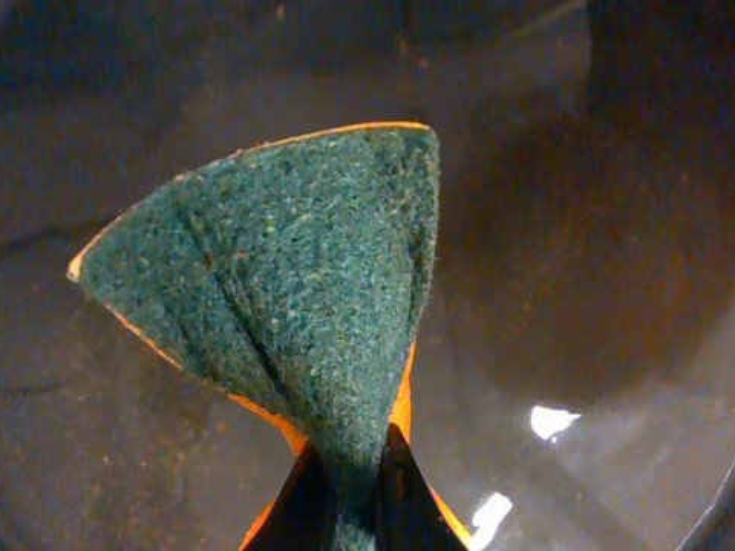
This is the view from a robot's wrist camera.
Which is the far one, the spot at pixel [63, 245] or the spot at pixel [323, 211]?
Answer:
The spot at pixel [63, 245].
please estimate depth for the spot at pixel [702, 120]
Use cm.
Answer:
Approximately 20.1 cm.
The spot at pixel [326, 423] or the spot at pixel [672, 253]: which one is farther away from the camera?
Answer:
The spot at pixel [672, 253].
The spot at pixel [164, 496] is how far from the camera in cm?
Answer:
Approximately 15.6 cm.
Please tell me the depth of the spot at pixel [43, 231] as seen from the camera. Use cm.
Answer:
Approximately 13.7 cm.
